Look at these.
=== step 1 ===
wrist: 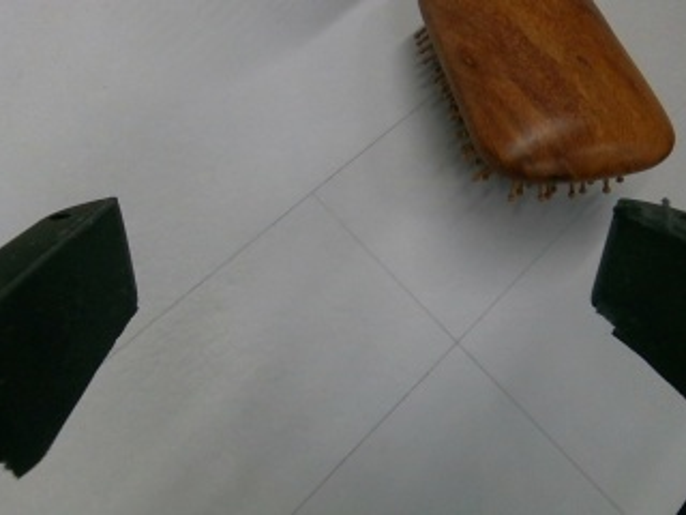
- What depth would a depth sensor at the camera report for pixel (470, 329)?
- 20.4 centimeters
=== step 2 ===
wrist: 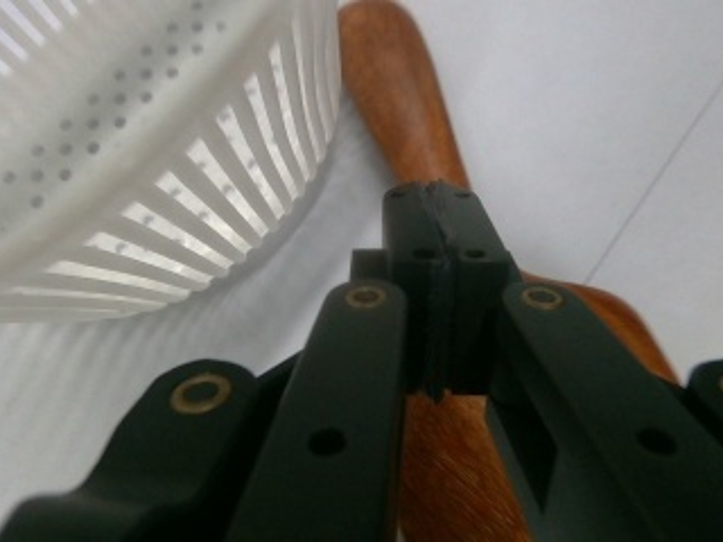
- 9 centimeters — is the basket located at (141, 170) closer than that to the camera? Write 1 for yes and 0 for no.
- 1
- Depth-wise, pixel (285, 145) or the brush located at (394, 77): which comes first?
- pixel (285, 145)
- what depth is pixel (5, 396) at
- 15.0 centimeters
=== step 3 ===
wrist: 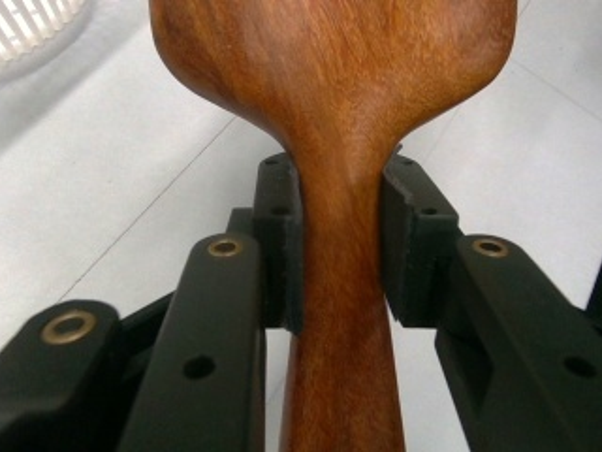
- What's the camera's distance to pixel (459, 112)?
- 23.3 centimeters
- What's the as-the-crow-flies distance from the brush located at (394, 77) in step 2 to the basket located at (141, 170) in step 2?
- 10.4 centimeters
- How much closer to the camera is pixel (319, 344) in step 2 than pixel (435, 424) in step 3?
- 10.4 centimeters
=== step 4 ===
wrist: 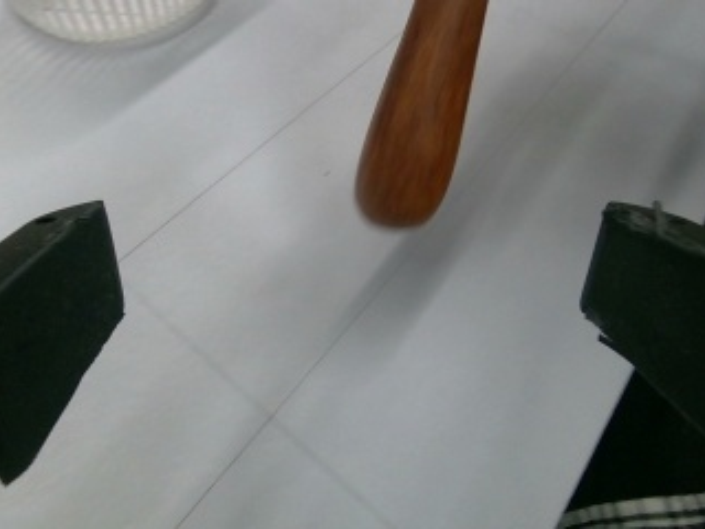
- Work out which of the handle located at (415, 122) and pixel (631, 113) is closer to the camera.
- the handle located at (415, 122)
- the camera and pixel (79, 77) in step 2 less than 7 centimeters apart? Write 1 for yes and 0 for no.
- 0
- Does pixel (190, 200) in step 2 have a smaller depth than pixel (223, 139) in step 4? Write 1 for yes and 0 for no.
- 1
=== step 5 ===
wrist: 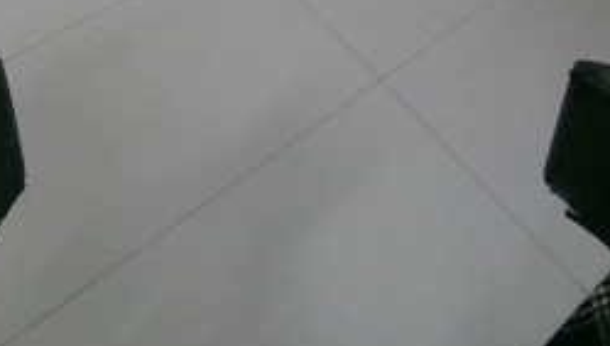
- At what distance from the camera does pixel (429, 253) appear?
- 20.0 centimeters
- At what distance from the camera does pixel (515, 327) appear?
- 19.6 centimeters
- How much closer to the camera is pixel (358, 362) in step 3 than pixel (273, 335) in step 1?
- 11.0 centimeters
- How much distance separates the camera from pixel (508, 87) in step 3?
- 24.6 centimeters
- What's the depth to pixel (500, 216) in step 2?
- 16.4 centimeters
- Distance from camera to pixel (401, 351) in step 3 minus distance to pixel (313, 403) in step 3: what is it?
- 9.7 centimeters
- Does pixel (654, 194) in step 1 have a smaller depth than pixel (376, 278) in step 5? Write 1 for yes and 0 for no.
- 0
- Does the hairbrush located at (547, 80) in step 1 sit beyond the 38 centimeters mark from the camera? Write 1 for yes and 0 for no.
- 0
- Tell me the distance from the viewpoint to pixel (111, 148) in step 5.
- 19.0 centimeters
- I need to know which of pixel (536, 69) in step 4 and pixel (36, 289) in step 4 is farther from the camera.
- pixel (536, 69) in step 4
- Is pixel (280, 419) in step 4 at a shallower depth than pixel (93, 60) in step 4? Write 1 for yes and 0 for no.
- 1
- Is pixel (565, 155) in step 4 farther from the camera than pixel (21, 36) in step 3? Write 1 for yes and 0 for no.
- 1
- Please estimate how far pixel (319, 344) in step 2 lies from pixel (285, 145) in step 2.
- 6.3 centimeters
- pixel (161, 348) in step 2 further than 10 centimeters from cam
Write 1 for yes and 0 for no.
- 1
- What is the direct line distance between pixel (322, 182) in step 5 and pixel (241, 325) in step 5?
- 5.9 centimeters
